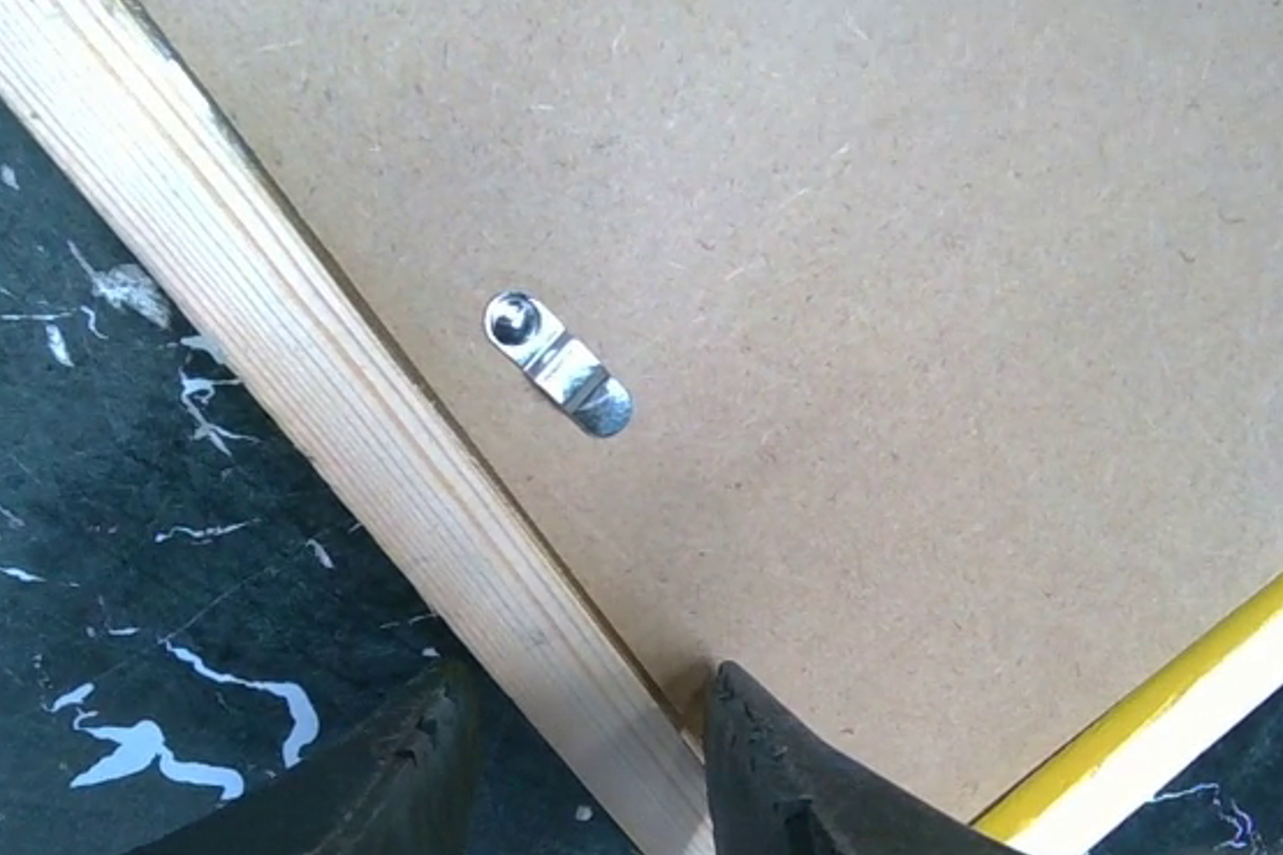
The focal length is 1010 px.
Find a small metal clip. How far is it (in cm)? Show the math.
Position in the image: (526, 330)
Endpoints: (492, 299), (624, 426)
Size in the image = √((624 - 492)² + (426 - 299)²) = 183 px
Actual size ≈ 2.4 cm
Depth = focal length · actual size / size in the image = 1010 · 2.4 / 183 = 13.2 cm
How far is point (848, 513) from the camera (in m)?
0.151
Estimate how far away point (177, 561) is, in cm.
13.3
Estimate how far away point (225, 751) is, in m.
0.143
